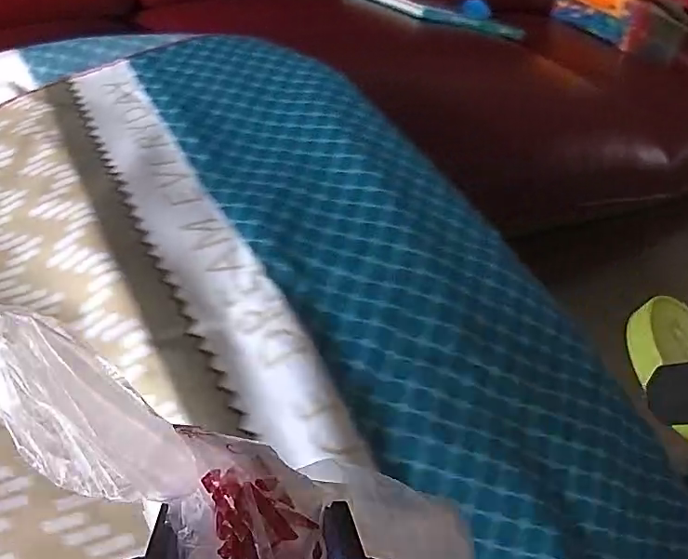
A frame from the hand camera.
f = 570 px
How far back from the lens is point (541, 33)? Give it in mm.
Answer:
1135 mm.
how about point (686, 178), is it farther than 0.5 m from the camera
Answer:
Yep.
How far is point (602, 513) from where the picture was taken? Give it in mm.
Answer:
215 mm.
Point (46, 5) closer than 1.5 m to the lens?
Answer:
Yep.
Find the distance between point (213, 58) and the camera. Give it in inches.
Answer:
14.7 in.
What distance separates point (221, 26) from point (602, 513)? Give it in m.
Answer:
0.758 m.
